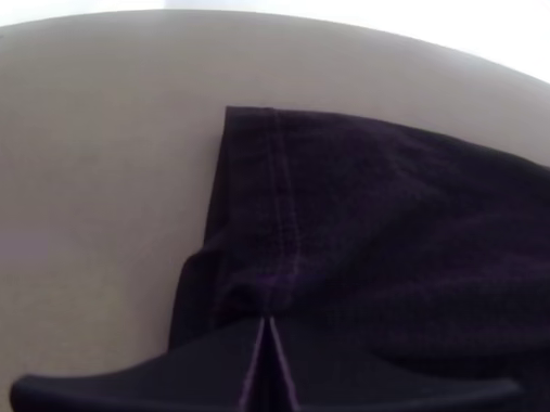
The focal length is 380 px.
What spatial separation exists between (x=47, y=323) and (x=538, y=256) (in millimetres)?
257

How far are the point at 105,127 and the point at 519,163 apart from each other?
0.267 metres

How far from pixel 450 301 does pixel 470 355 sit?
26 millimetres

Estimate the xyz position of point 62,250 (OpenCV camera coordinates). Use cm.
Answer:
(-9.8, 2.0, 15.2)

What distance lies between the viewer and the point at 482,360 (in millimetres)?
138

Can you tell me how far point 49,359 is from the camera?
12.3cm

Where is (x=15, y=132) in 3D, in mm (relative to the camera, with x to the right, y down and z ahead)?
(-163, -49, 192)

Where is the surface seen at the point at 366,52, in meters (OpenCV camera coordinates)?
(0.076, -0.128, 0.287)

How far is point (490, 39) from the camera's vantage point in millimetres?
431

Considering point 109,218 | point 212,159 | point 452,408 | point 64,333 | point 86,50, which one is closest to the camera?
point 452,408

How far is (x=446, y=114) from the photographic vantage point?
0.253 meters

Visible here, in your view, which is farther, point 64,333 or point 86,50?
point 86,50

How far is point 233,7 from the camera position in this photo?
1.356ft

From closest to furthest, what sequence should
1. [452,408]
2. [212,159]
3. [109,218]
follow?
[452,408]
[109,218]
[212,159]

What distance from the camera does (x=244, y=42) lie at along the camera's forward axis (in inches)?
10.64

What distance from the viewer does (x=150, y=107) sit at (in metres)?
0.214

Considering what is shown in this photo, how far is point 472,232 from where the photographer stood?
18.0 cm

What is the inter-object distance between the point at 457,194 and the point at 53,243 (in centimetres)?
21.3

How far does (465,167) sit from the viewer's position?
0.682 ft

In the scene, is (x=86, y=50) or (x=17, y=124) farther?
(x=86, y=50)

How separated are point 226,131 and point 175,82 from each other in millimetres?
68

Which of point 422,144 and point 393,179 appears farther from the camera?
point 422,144

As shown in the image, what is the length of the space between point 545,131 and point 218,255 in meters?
0.311
